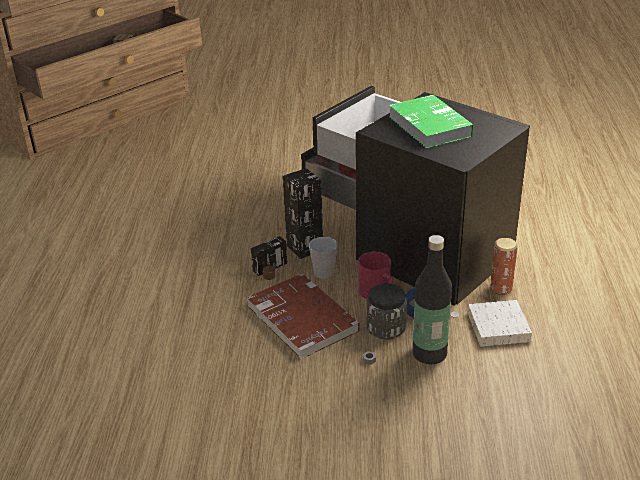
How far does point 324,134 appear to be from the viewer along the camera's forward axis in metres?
2.12

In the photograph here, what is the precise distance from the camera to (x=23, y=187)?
256.2cm

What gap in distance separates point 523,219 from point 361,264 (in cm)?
52.8

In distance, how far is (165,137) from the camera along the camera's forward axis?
2796 mm

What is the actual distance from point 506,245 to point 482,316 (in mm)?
177

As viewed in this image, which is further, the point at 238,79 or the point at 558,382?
the point at 238,79

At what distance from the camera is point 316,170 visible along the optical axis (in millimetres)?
2204

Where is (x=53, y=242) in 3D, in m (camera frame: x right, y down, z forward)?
(-0.705, 0.007, 2.322)

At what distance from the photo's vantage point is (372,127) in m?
2.03

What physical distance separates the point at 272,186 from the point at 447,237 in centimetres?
71.4

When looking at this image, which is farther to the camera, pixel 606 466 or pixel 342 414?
pixel 342 414

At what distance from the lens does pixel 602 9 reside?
3.63 metres

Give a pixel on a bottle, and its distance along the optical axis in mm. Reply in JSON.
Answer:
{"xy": [432, 307], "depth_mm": 1806}

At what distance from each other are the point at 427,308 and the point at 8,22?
4.849 ft

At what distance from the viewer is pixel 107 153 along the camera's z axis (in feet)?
8.92

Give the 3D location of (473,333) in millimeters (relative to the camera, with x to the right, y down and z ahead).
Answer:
(345, 210, 1975)

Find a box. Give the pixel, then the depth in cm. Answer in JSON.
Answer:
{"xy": [499, 323], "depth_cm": 195.8}

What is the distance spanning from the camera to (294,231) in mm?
2205
